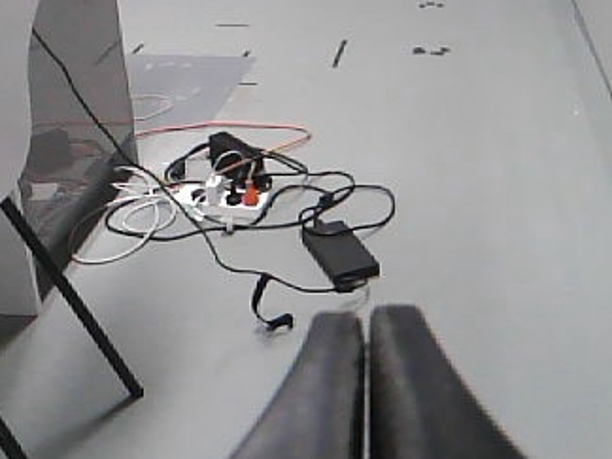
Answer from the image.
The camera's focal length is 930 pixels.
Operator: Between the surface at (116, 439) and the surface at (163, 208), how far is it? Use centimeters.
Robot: 73.6 cm
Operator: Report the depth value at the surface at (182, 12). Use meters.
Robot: 3.138 m
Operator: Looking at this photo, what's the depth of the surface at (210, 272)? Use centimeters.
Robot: 191.9 cm
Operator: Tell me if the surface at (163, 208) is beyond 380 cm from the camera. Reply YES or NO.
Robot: NO
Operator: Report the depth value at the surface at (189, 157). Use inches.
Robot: 92.8 in
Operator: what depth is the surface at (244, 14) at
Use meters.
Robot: 3.099 m
